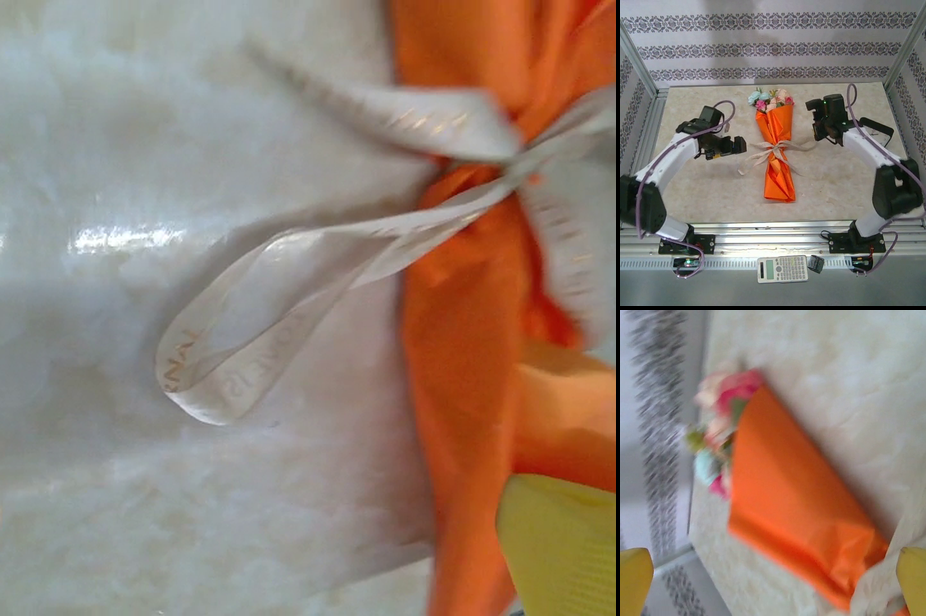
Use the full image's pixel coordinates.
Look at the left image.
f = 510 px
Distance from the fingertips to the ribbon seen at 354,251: 16.8 cm.
